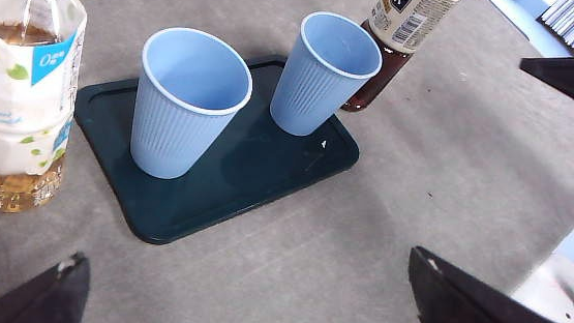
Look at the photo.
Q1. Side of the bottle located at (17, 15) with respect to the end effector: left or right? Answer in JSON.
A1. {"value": "left"}

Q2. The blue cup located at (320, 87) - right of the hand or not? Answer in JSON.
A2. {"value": true}

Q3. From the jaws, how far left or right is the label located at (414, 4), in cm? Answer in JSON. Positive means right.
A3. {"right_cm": 14.8}

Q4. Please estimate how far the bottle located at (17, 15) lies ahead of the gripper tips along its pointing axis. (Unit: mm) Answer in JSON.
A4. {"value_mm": 124}

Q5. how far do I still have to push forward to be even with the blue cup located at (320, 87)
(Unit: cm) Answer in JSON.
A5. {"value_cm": 32.1}

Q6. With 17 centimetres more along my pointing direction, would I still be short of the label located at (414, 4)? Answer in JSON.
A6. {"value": true}

